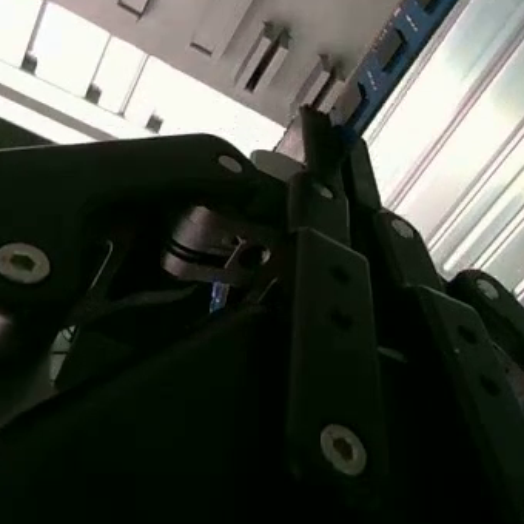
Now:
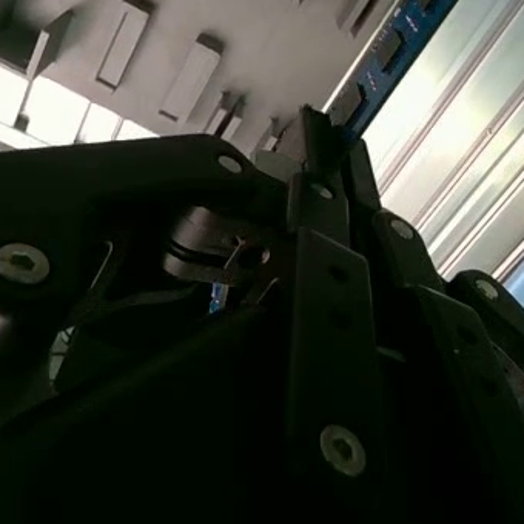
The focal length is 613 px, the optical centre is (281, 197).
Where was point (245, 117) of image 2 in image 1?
[291, 51]
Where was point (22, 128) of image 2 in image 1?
[29, 69]
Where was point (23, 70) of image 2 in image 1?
out of view
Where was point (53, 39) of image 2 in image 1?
out of view
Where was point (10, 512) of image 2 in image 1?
on the gripper
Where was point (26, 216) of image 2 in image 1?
on the gripper
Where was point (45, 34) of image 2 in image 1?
out of view
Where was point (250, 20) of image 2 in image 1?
out of view
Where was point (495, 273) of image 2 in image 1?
out of view
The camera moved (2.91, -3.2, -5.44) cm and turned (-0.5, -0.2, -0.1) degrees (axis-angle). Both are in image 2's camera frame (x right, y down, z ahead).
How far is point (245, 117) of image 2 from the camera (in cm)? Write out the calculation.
In image 1: (291, 51)
Lens distortion: small
Without the rotation = (291, 51) rotated by (0.5, 0.2, 0.1) degrees = (293, 45)
Parallax in y = 45 − 117 = -72 px
Pixels from centre = 45 − 197 = -152 px
Depth = (focal length × move down − pixels from centre × move ahead) / parallax = (613 × (-3.2) − (-152) × (-5.44)) / (-72) = (-1961.6 − 826.88) / (-72) = -2788.48 / (-72) = 38.7 cm
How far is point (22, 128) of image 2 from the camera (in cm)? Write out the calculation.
In image 1: (29, 69)
Lens distortion: small
Without the rotation = (29, 69) rotated by (0.5, 0.2, 0.1) degrees = (31, 63)
Parallax in y = 63 − 128 = -65 px
Pixels from centre = 63 − 197 = -134 px
Depth = (focal length × move down − pixels from centre × move ahead) / parallax = (613 × (-3.2) − (-134) × (-5.44)) / (-65) = (-1961.6 − 728.96) / (-65) = -2690.56 / (-65) = 41.4 cm
